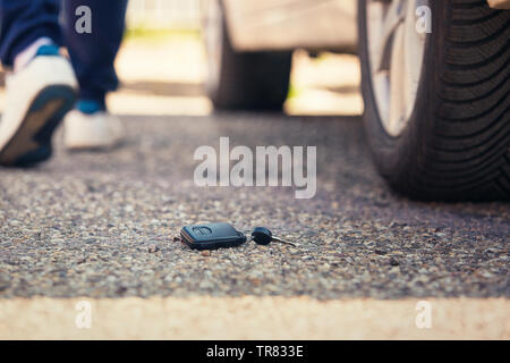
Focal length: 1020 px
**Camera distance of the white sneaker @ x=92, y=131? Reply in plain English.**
2.25 meters or so.

